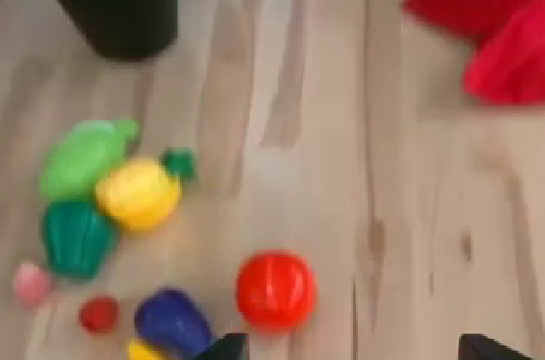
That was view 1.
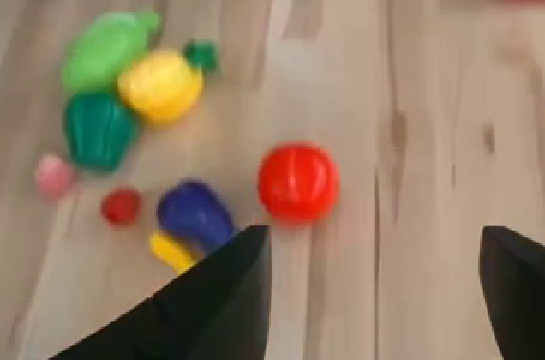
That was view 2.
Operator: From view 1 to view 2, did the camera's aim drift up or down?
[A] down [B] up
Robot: [A]
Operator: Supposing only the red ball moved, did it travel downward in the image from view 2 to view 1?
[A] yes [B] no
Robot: [A]
